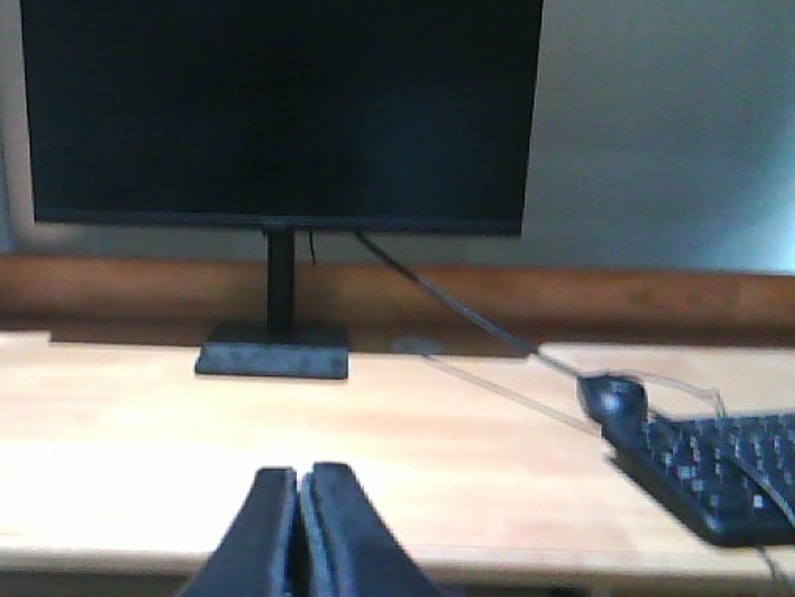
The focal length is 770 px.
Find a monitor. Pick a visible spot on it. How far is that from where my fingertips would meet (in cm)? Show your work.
Where the fingertips would meet: pixel (303, 519), depth: about 12.0 cm
Monitor: pixel (278, 103), depth: about 81.3 cm
Ahead = object depth - fingertip depth = 81.3 - 12.0 = 69.3 cm
Right of the fingertips: about -2.6 cm
Down from the fingertips: about -26.6 cm
Distance = sqrt(ahead^2 + right^2 + down^2) = sqrt(69.3^2 + (-2.6)^2 + (-26.6)^2) = 74.3 cm
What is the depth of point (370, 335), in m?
1.003
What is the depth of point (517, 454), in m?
0.702
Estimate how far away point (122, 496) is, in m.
0.611
